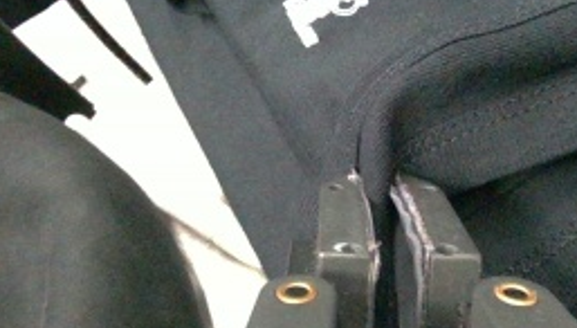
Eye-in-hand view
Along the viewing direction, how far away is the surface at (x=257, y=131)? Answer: Along the camera's viewing axis, the surface at (x=257, y=131) is 0.164 meters out.
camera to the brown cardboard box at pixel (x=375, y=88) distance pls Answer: The camera can't see the brown cardboard box from here.
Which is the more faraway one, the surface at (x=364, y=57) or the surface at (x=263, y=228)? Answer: Checking the surface at (x=364, y=57) against the surface at (x=263, y=228), the farther from the camera turns out to be the surface at (x=263, y=228).
